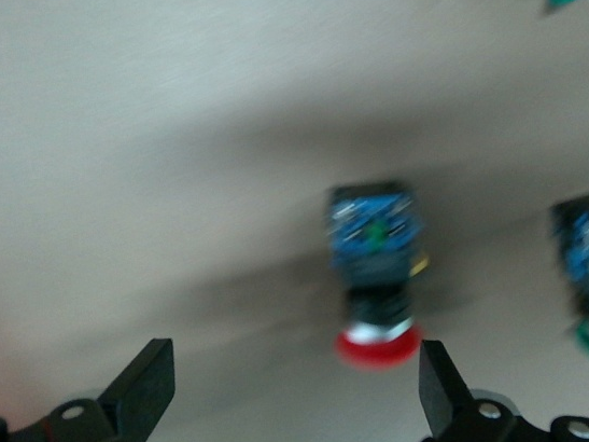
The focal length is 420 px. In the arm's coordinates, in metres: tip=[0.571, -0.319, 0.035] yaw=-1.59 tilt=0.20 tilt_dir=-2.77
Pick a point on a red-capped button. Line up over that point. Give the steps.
Red-capped button: pixel (376, 274)
Going straight down, the gripper lands at: (296, 291)
Offset right in the picture ≈ 0.035 m
Offset up in the picture ≈ 0.020 m
Picture right, in the arm's axes = (cos(yaw), sin(yaw)) = (cos(-1.59), sin(-1.59)) = (-0.019, -1.000)
Picture up, in the arm's axes = (-sin(yaw), cos(yaw)) = (1.000, -0.019)
Move = offset right × picture right + offset up × picture up = 0.035 × (-0.019, -1.000) + 0.020 × (1.000, -0.019) = (0.019, -0.035) m
Goal = tip + move = (0.571, -0.319) + (0.019, -0.035) = (0.590, -0.354) m
Length of the move = √(0.019² + (-0.035)²) = 0.040 m
Lined up before moving (within 0.02 m)? 0.040 ≥ 0.02, so no
